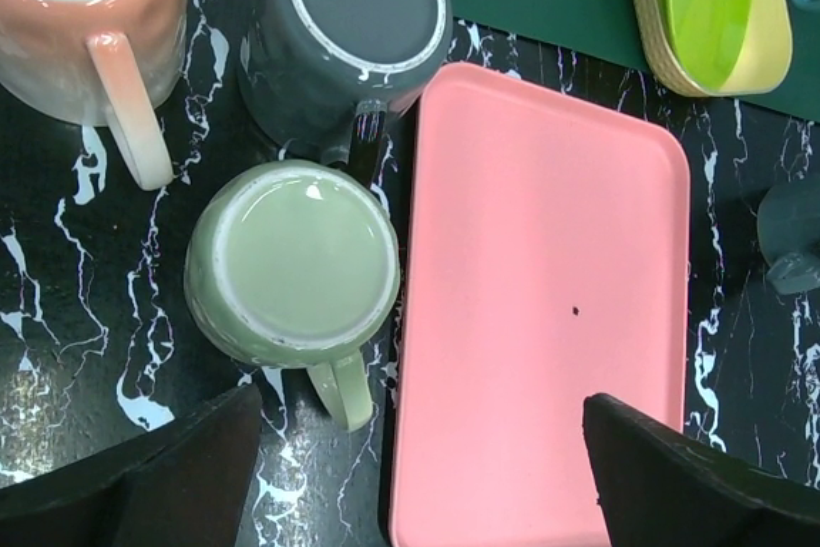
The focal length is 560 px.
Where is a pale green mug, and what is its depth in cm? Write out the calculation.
Position in the image: (292, 255)
Endpoints: (203, 212), (381, 323)
Size in the image = sqrt((381 - 203)^2 + (323 - 212)^2) = 210 px
True size ≈ 7.9 cm
Depth = focal length * true size / size in the image = 560 * 7.9 / 210 = 21.1 cm
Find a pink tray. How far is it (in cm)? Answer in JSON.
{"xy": [545, 301], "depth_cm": 36.5}
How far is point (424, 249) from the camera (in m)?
0.328
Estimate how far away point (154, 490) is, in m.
0.089
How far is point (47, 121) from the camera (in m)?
0.254
